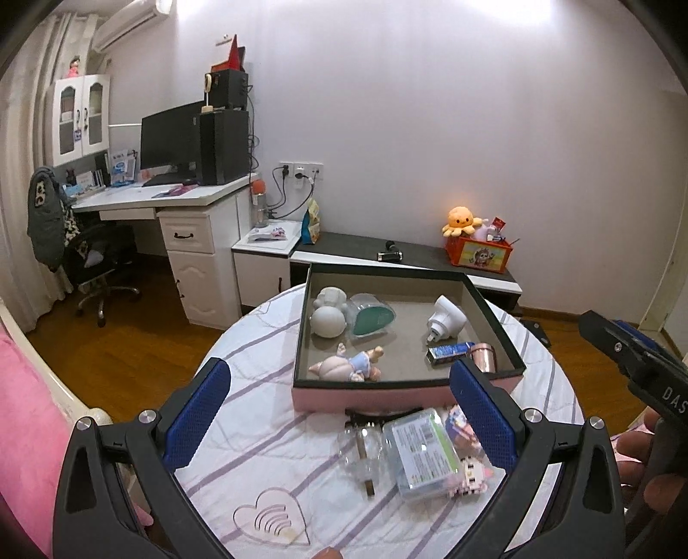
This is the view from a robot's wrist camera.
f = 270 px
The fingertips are 0.165 metres off the table.
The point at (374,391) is 0.043 metres above the table.
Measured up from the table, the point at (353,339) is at 0.000 metres.
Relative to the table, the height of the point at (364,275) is 0.037 metres.
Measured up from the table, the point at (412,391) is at 0.042 metres.
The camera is 0.265 metres above the table.
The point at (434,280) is 0.034 metres above the table.
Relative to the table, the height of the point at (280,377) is 0.000 metres.
